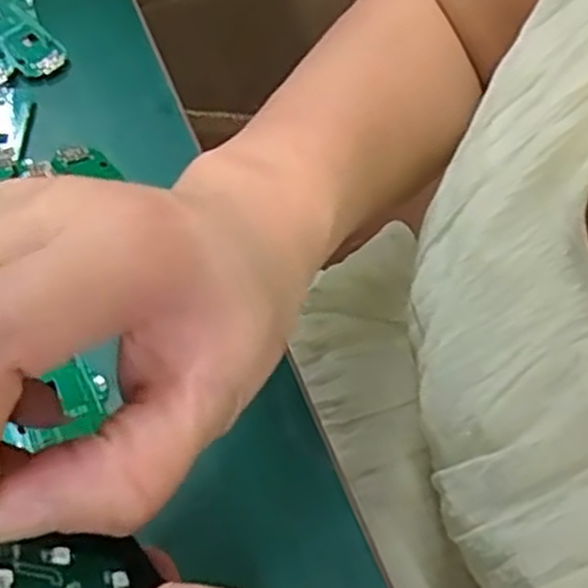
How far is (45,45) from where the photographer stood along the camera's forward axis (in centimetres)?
42.2

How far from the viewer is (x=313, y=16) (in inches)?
40.86

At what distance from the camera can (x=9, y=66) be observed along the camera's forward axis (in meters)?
0.41

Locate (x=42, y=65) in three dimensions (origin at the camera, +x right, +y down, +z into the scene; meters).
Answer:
(-0.138, -0.126, 0.415)

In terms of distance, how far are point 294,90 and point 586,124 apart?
127 millimetres

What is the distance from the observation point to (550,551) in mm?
190

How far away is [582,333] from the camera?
7.15 inches

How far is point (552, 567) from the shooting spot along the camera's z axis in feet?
0.62

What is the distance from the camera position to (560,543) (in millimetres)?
187

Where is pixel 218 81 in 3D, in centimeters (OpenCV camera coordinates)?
(-10.4, -29.1, 105.0)

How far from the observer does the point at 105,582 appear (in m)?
0.17

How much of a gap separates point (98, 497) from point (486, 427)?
10.0 centimetres

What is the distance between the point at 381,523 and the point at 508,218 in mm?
171

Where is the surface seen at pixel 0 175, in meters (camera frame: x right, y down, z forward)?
(-0.137, -0.056, 0.354)

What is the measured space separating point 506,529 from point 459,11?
194 mm

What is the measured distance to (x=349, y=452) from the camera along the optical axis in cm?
35.9
